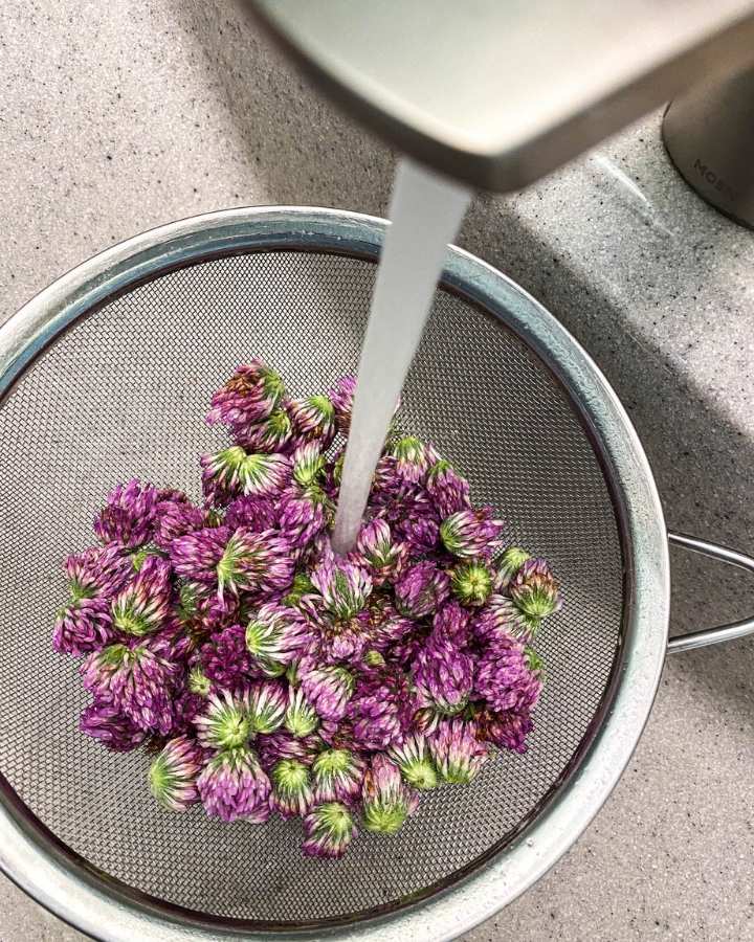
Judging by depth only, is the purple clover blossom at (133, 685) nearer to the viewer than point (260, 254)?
Yes.
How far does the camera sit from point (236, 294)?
Looks like 45.8 cm.
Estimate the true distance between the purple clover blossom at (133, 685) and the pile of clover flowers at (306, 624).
I'd say 5.4 cm.
